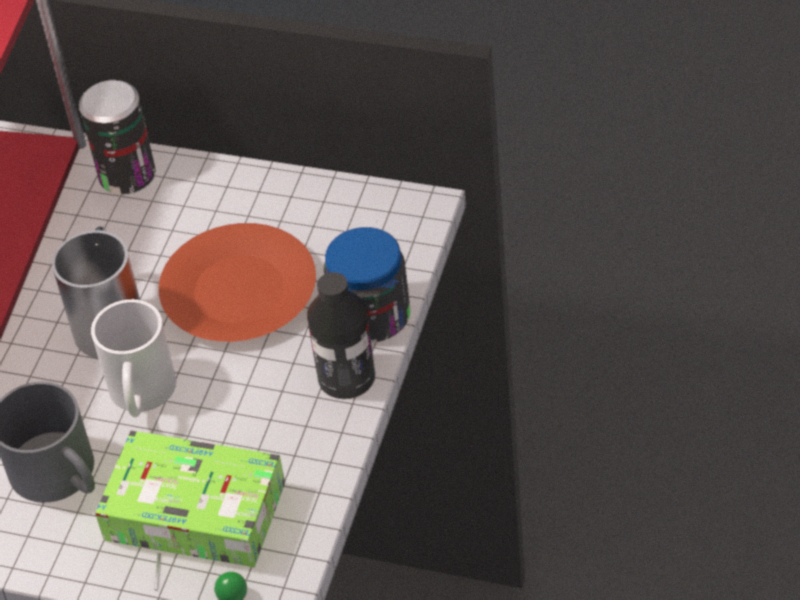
the spot at (134, 575) range from camera (meters): 2.1
the spot at (164, 550) z distance from camera (meters): 2.1
the mug near (134, 355) z distance from camera (meters): 2.1
the bottle near (340, 339) depth (from camera) (meters): 2.1
depth at the box near (191, 498) (meters): 2.1
real distance the box near (191, 498) to the bottle near (340, 339) (meters): 0.2
